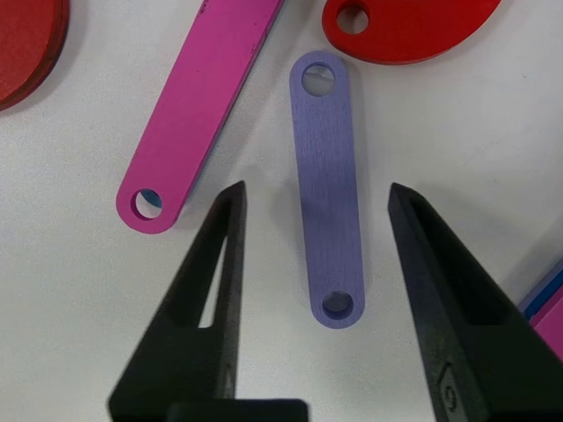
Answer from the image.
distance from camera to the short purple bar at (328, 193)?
13.0 cm, roughly.
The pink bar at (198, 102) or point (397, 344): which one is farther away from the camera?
It's point (397, 344).
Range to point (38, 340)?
14.7 cm, roughly.
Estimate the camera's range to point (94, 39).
Roughly 13.1 cm from the viewpoint.
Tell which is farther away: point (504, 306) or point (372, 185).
Point (372, 185) is further.
